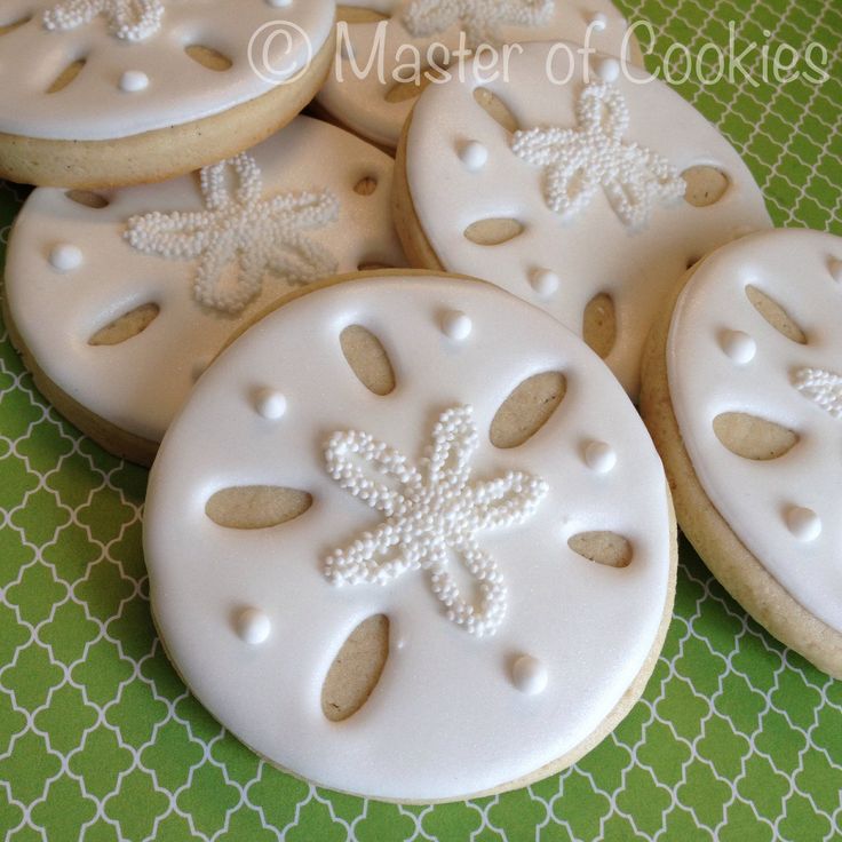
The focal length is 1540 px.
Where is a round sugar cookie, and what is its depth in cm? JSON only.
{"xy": [410, 541], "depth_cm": 22.3}
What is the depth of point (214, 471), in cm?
22.4
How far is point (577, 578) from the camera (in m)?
0.227
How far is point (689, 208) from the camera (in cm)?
27.7
